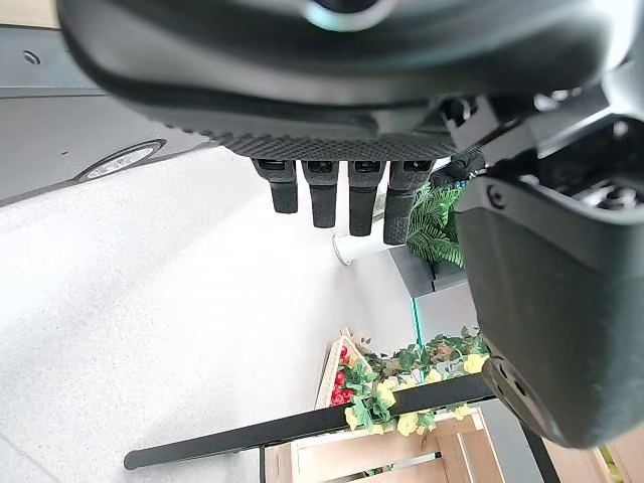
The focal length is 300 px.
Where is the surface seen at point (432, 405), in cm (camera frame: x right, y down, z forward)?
(12.3, 19.7, 39.5)

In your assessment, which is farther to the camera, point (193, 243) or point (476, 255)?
point (193, 243)

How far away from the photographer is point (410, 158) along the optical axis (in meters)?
0.075

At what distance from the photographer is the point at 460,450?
53.7 cm

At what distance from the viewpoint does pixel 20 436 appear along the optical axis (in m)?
0.443

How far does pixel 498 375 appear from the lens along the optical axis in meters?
0.083

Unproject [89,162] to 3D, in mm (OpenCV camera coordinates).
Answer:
(-450, -163, 554)

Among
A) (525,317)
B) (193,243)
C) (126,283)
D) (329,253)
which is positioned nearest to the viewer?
(525,317)

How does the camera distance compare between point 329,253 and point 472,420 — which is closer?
point 472,420

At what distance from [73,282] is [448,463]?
30.79 inches

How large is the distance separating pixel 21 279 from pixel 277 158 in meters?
0.678

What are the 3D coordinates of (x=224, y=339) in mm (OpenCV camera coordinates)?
(-323, 251, 880)

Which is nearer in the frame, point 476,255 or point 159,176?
point 476,255

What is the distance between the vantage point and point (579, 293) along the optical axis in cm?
4.9

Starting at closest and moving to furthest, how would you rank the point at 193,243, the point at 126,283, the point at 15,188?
the point at 15,188, the point at 126,283, the point at 193,243

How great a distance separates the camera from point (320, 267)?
1.671 m

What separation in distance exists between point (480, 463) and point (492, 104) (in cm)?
61.5

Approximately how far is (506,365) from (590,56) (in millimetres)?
65

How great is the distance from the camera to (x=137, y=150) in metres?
0.649

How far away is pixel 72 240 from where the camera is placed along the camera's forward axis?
24.01 inches

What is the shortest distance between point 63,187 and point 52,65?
455 mm

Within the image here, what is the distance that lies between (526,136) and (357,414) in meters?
0.435

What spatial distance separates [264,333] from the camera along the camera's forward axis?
41.24 inches
